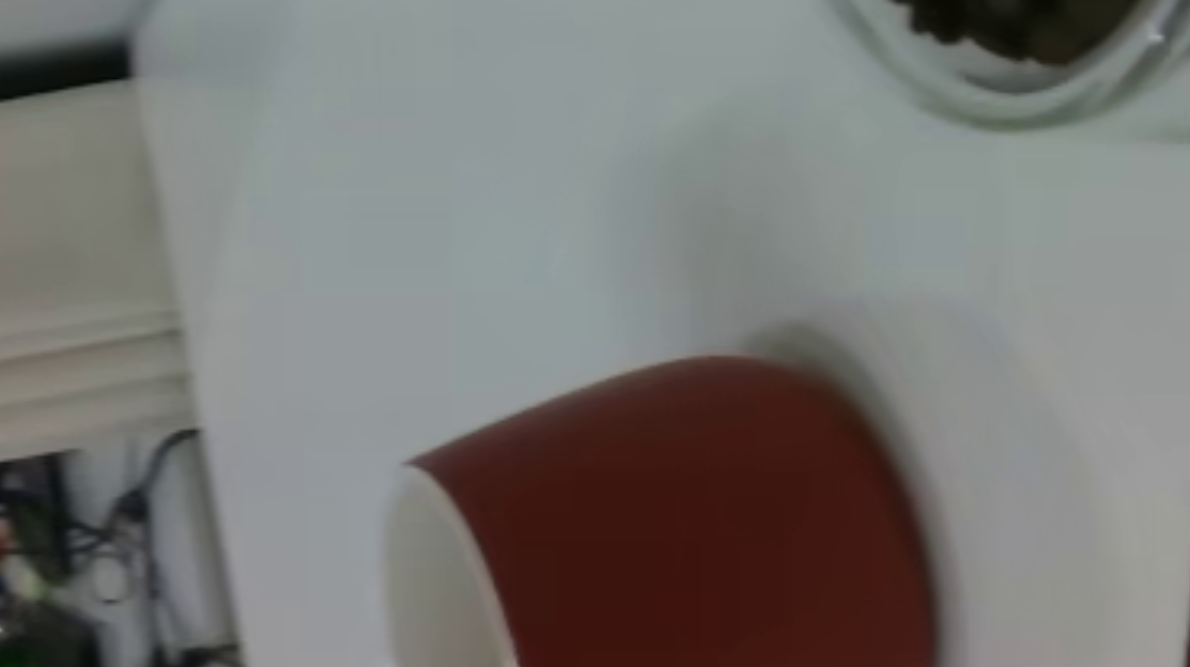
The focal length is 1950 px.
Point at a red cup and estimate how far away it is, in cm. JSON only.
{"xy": [662, 598], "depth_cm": 34.6}
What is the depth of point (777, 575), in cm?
35.6
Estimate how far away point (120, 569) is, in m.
1.569
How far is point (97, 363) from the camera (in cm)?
92.8
